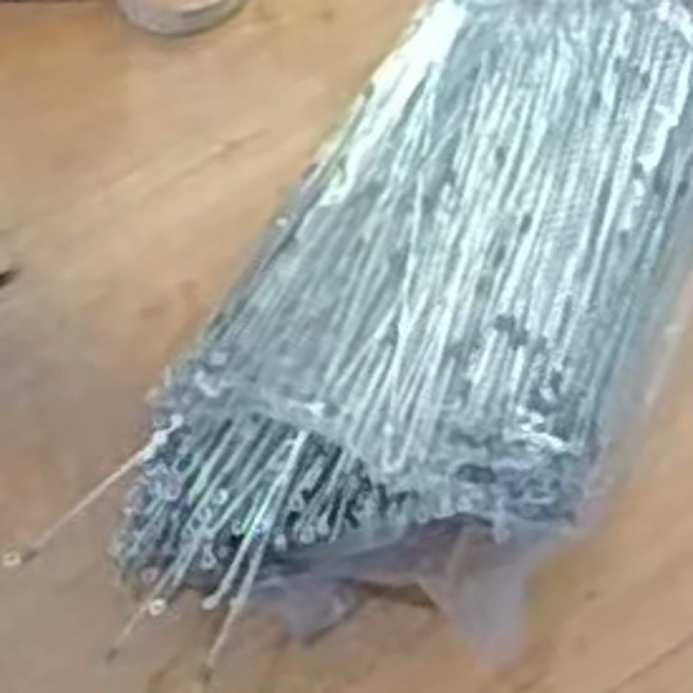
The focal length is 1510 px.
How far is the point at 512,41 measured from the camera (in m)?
0.484

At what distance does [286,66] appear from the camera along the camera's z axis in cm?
52.1

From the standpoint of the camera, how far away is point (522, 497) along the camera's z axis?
15.88 inches

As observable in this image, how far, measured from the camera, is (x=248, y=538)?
40.1cm

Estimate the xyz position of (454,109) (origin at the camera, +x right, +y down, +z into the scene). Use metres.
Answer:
(0.033, -0.073, 0.470)

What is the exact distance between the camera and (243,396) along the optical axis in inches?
16.33

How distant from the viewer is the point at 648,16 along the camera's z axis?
0.484m

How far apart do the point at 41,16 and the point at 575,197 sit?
200 millimetres

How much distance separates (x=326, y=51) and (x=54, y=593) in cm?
21.8

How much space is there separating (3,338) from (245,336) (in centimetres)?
8.1

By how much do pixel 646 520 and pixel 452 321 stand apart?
87 mm

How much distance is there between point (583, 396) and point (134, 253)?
15.3 centimetres

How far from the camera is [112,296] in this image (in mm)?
471

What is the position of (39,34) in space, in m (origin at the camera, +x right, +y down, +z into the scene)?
(-0.106, -0.108, 0.516)

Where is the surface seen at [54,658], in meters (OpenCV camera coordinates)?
(-0.078, 0.084, 0.403)

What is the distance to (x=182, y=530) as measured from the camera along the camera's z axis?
1.333 ft

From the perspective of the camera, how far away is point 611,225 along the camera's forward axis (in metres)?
0.442

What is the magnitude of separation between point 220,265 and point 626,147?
12.9 cm
